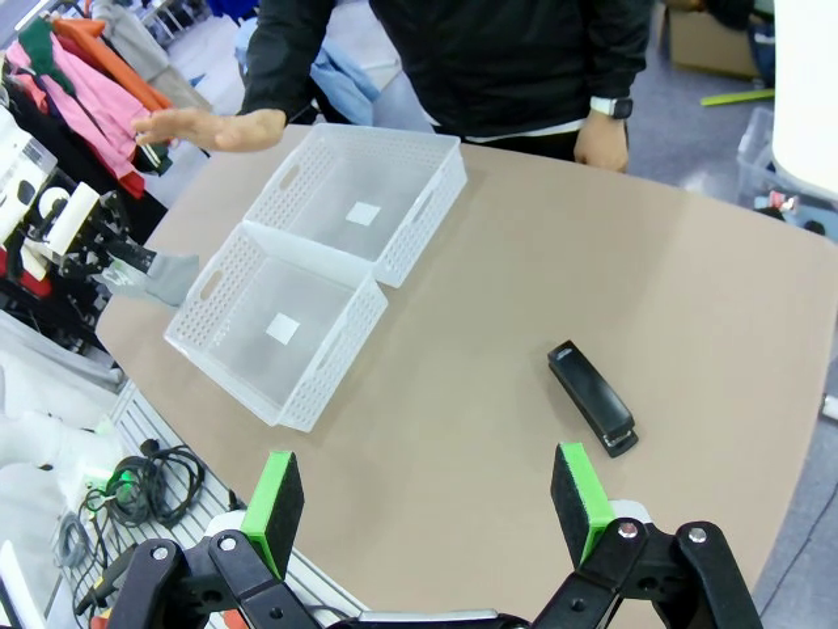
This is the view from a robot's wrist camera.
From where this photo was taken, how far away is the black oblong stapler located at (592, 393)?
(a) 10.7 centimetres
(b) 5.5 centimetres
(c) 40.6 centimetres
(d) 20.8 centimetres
c
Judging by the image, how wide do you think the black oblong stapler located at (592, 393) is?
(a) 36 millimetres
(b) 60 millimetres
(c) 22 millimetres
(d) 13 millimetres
a
